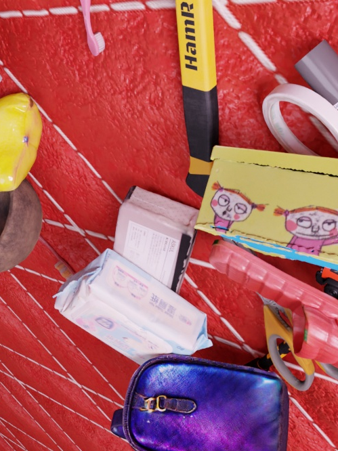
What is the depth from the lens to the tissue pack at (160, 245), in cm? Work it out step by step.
Opposite edges: (185, 204), (157, 280)
Actual size across the line of sight ≈ 9.9 cm
Apparent size = √((185 - 157)² + (280 - 204)²) = 81 px
Focal length ≈ 620 px
Distance from the camera = focal length × actual size / apparent size = 620 × 9.9 / 81 = 75.8 cm
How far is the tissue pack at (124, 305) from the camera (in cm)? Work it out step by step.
Opposite edges: (74, 274), (192, 353)
Actual size across the line of sight ≈ 17.6 cm
Apparent size = √((192 - 74)² + (353 - 274)²) = 142 px
Distance from the camera = focal length × actual size / apparent size = 620 × 17.6 / 142 = 76.8 cm
